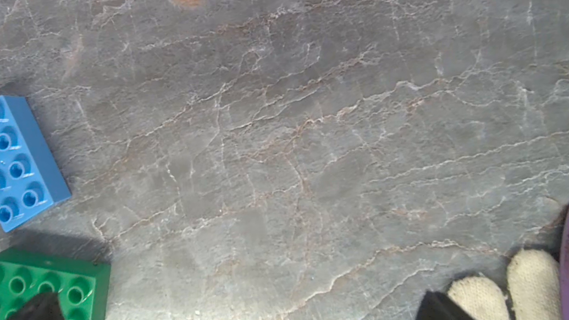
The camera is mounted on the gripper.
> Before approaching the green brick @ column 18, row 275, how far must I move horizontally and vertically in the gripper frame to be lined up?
117 millimetres left / 75 millimetres down
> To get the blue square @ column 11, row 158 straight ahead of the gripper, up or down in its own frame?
down
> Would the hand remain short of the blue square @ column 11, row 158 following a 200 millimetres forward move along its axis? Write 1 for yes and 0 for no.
0
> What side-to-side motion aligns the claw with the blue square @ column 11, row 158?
125 millimetres left
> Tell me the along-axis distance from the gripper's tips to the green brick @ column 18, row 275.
about 75 millimetres
